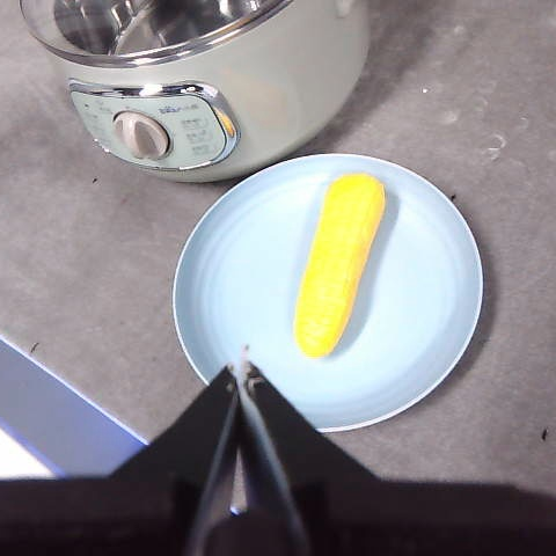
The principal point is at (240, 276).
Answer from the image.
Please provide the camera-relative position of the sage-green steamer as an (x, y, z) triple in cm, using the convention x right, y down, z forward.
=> (3.3, -12.6, 34.9)
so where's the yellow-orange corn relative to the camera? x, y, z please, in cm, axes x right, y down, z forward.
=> (6.1, -0.9, 32.5)
